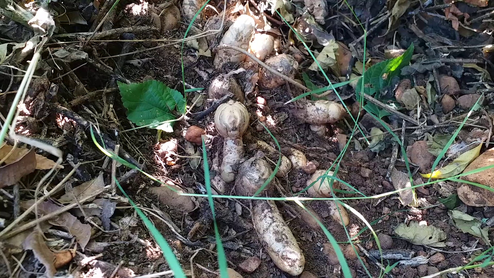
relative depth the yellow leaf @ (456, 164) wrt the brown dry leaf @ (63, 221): 91 mm.
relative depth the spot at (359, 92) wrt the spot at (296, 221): 61 mm.
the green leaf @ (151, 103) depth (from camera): 396 mm.
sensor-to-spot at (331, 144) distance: 439 mm.
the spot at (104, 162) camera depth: 343 mm.
